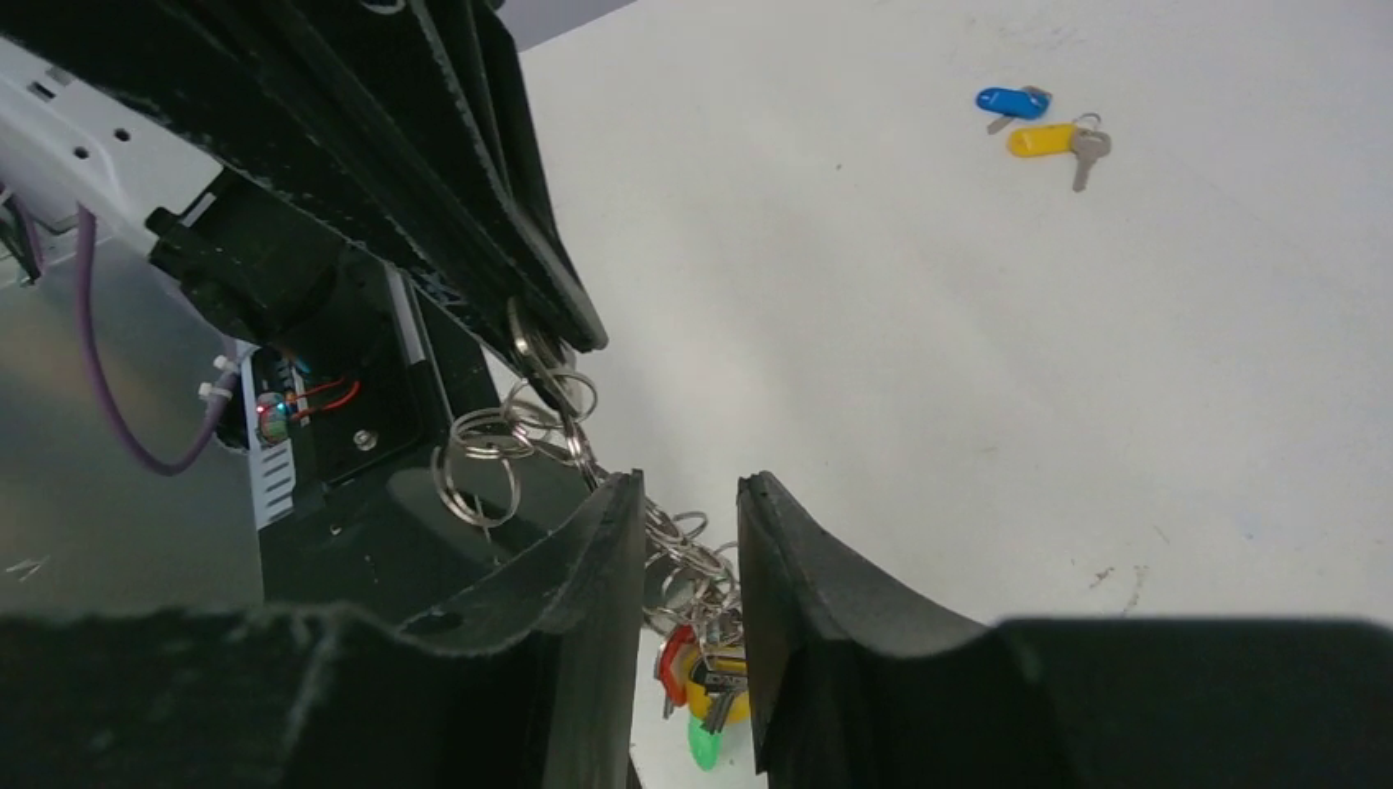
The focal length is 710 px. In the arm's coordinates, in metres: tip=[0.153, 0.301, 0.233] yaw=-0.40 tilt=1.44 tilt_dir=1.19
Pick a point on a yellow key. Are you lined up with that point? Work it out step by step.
Yellow key: pixel (1045, 138)
Going straight down, the gripper lands at: (788, 680)
Offset right in the picture ≈ 0.195 m
Offset up in the picture ≈ 0.328 m
Picture right, in the arm's axes = (cos(yaw), sin(yaw)) = (cos(-0.40), sin(-0.40)) = (0.921, -0.389)
Picture up, in the arm's axes = (-sin(yaw), cos(yaw)) = (0.389, 0.921)
Move = offset right × picture right + offset up × picture up = 0.195 × (0.921, -0.389) + 0.328 × (0.389, 0.921) = (0.307, 0.226) m
New position = tip + move = (0.153, 0.301) + (0.307, 0.226) = (0.460, 0.527) m
Distance to move = √(0.307² + 0.226²) = 0.381 m
Lined up (within 0.02 m)? 0.381 ≥ 0.02, so no
